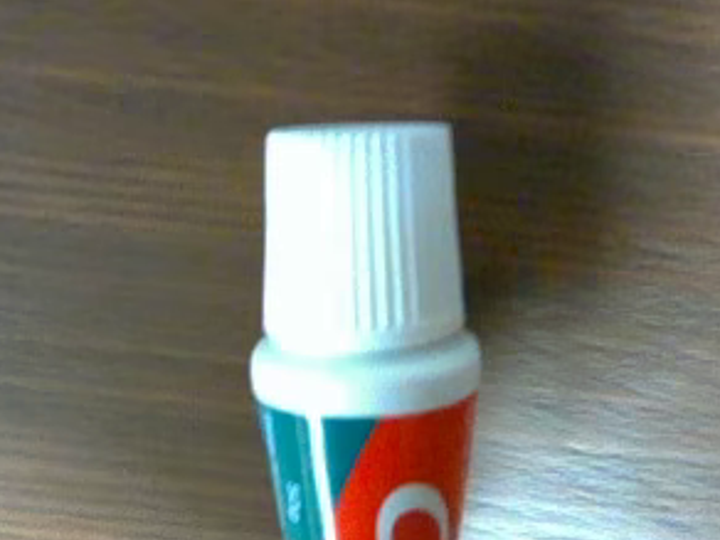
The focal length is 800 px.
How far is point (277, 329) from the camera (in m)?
0.072
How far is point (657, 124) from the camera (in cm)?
8.7
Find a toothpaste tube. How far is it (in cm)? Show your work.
Pixel: (368, 351)
Edges: (272, 463), (467, 463)
Span in pixels = 467 - 272 = 195 px
Real span: about 1.8 cm
Depth = focal length * real span / span in pixels = 800 * 1.8 / 195 = 7.4 cm
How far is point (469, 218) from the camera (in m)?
0.090
